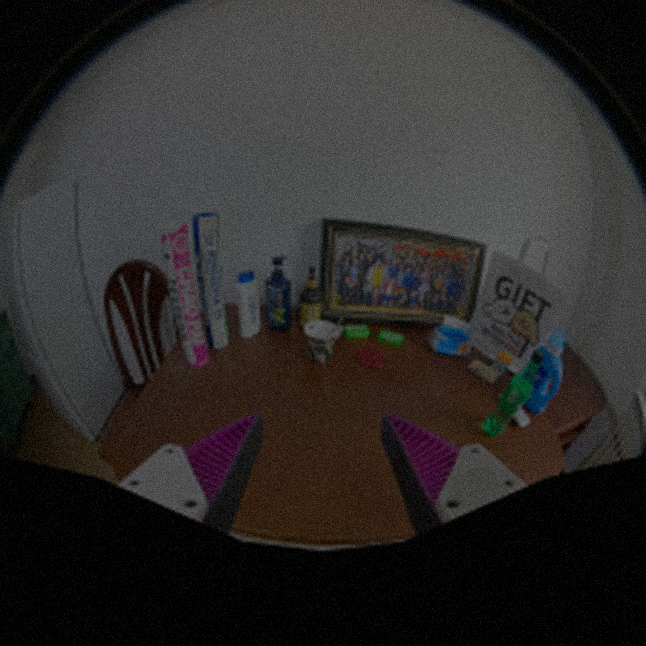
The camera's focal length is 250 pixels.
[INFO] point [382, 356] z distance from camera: 752 millimeters
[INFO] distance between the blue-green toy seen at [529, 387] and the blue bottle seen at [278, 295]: 723 millimeters
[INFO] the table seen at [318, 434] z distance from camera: 506 millimeters
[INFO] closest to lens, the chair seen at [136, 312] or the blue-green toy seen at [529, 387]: the blue-green toy
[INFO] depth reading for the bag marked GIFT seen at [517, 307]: 637 millimeters
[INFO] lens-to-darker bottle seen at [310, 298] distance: 780 millimeters
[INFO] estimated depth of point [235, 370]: 655 millimeters
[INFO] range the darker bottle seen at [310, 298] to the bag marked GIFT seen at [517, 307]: 689 millimeters
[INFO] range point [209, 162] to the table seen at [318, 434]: 918 millimeters
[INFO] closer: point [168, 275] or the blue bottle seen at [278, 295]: point [168, 275]
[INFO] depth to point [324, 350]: 677 millimeters
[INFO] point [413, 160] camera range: 691 millimeters
